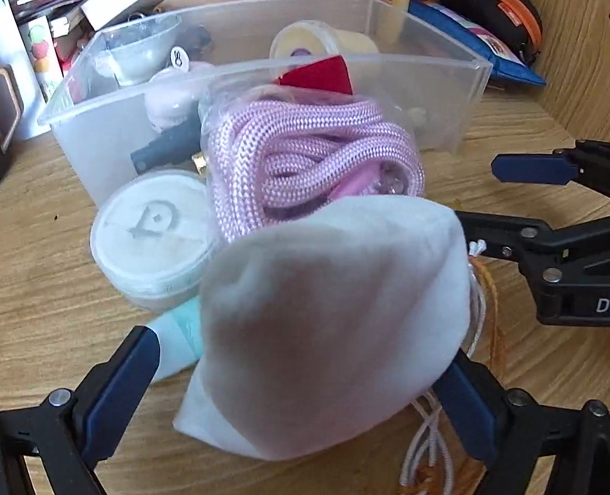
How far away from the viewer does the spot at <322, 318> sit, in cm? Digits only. 6.9
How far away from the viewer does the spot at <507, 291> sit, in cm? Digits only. 15.3
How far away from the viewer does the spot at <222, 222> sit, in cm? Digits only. 12.0
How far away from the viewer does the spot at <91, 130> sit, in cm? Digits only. 12.0
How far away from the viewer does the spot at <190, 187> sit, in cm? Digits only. 14.2
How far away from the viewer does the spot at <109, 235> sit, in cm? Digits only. 12.4
